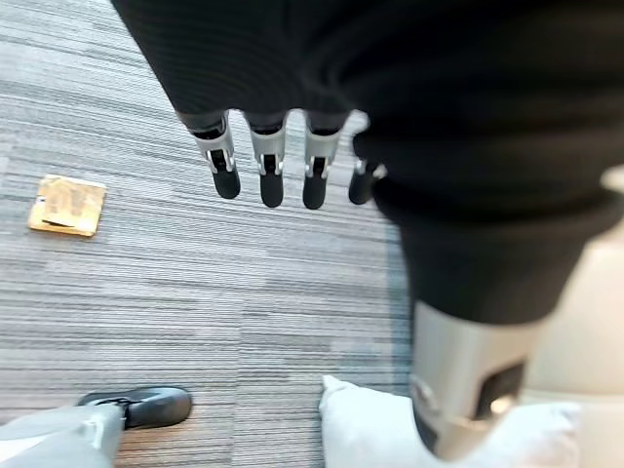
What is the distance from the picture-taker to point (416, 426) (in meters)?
0.100

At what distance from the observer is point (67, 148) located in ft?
1.951

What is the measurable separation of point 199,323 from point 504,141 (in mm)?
636

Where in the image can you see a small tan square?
(66, 205)

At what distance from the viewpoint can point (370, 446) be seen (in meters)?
0.498

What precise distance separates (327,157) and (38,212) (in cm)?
64.7

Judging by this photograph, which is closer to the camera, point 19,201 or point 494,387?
point 494,387

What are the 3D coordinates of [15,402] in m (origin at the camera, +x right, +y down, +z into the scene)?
(-0.498, 0.247, 0.494)

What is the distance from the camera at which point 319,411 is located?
637 millimetres

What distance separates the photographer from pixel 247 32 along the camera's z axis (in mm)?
66

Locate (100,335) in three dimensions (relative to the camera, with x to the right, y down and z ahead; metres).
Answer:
(-0.391, 0.152, 0.551)

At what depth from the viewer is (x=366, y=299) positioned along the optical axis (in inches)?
28.45

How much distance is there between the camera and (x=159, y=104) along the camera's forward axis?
0.666 metres

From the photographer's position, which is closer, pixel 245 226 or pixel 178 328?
pixel 178 328

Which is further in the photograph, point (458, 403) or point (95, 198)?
point (95, 198)

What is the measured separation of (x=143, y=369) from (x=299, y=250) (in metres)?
0.378

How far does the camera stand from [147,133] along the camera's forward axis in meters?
0.647

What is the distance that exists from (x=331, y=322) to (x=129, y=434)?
422mm
